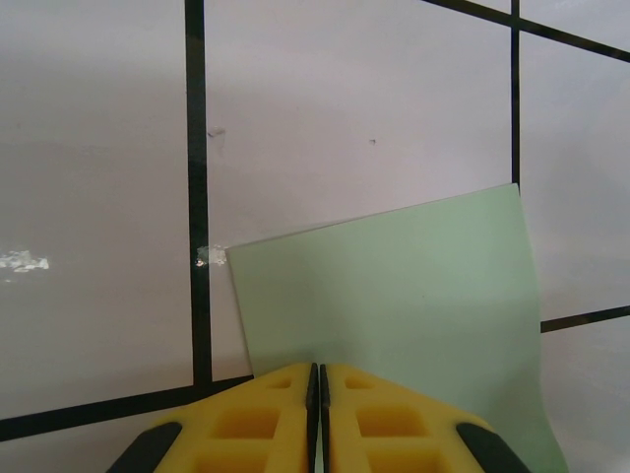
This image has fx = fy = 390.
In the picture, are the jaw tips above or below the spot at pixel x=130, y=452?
The jaw tips appear above the spot at pixel x=130, y=452 in the picture.
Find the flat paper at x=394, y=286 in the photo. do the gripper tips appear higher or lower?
In the photo, the gripper tips appear lower than the flat paper at x=394, y=286.
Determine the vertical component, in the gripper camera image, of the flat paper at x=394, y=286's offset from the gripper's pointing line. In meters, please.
Looks like 0.014 meters up.
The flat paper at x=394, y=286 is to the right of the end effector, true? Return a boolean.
True
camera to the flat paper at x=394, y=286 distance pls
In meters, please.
Maybe 0.105 meters.
